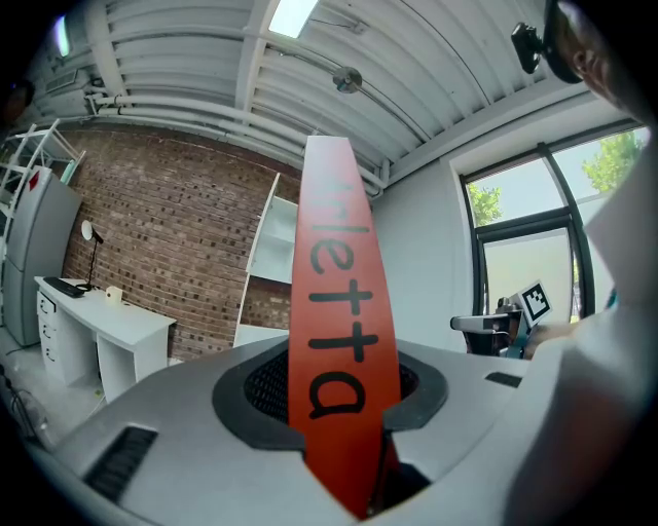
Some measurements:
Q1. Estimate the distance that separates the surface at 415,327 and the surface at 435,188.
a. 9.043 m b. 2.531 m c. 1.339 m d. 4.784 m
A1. c.

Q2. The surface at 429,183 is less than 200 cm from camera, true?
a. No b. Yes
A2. b.

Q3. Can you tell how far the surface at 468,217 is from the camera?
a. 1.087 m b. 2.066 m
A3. a.

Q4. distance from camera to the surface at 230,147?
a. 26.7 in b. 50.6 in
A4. b.

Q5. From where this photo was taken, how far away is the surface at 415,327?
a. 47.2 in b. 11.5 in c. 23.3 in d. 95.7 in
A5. a.

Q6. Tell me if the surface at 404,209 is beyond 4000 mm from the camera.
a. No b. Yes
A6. a.

